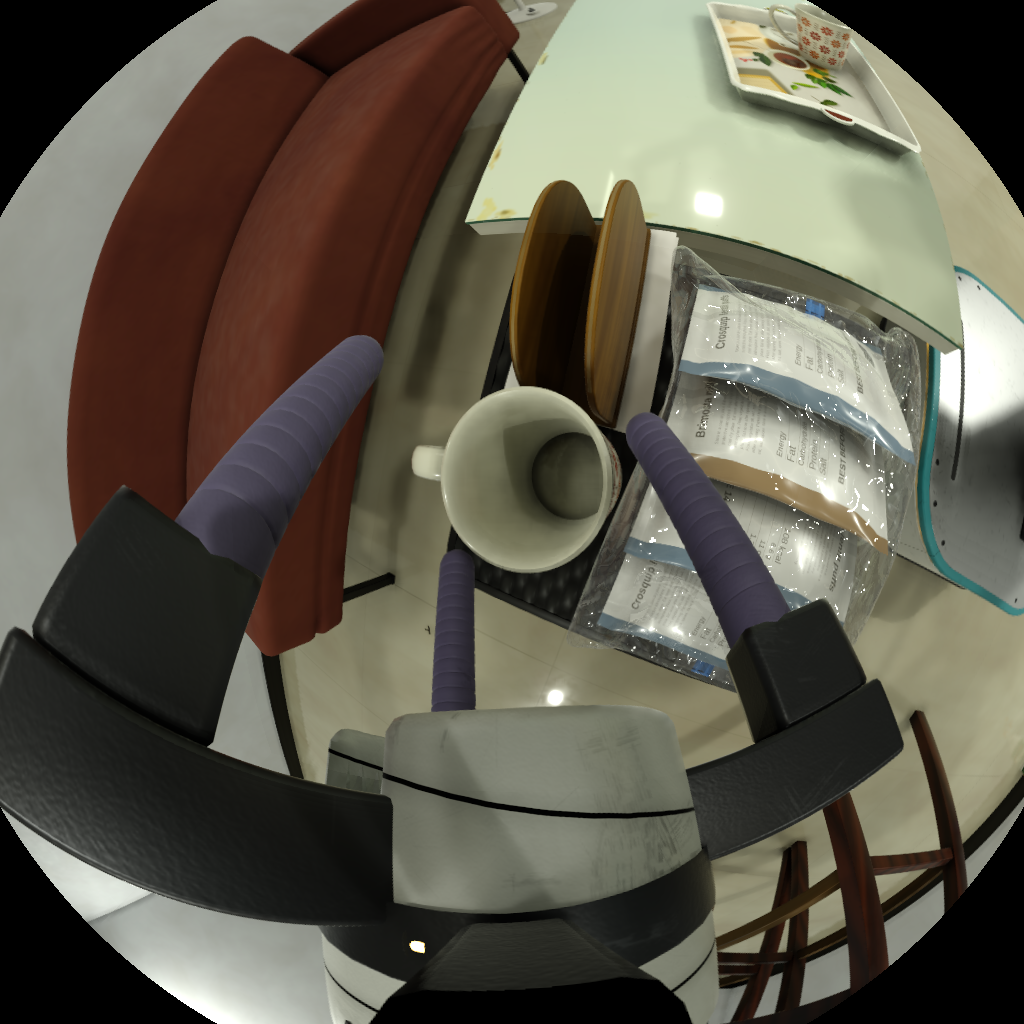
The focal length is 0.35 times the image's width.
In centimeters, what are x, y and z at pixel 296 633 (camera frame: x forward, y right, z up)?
(61.2, -44.4, -25.0)

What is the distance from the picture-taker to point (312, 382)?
0.07 metres

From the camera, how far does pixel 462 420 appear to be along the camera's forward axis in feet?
0.51

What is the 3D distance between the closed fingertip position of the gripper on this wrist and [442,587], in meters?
0.06

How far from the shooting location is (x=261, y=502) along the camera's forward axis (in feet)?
0.14

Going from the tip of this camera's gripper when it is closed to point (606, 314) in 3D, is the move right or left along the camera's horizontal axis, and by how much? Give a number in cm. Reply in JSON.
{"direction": "right", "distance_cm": 5.1}

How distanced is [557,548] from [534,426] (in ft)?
0.24

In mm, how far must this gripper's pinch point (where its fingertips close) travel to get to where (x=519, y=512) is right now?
75

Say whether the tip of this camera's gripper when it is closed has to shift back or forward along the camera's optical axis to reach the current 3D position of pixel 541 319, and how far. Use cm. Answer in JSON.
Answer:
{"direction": "forward", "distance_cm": 2.4}

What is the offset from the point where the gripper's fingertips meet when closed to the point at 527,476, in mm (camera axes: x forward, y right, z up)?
(93, 19, 0)

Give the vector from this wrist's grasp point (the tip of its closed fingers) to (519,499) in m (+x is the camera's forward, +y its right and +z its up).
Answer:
(0.079, 0.013, -0.015)

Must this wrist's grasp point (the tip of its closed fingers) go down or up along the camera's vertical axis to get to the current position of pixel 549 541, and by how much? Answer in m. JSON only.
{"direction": "down", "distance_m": 0.038}

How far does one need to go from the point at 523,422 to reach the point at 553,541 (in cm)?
6.4

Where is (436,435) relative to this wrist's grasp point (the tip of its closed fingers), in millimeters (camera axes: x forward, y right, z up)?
(694, -173, 162)

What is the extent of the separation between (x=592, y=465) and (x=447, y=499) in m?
0.10

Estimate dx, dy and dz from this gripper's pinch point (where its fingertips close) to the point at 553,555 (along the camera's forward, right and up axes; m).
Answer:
(0.014, 0.027, -0.042)

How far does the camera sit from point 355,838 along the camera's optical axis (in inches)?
0.94

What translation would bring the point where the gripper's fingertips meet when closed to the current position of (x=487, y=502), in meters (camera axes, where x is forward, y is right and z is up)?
(0.049, -0.004, -0.018)

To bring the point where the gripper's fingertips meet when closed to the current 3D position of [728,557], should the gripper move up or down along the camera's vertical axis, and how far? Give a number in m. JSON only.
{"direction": "down", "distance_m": 0.034}

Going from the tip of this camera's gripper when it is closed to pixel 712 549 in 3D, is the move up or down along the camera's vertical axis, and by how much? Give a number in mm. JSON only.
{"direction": "down", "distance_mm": 32}
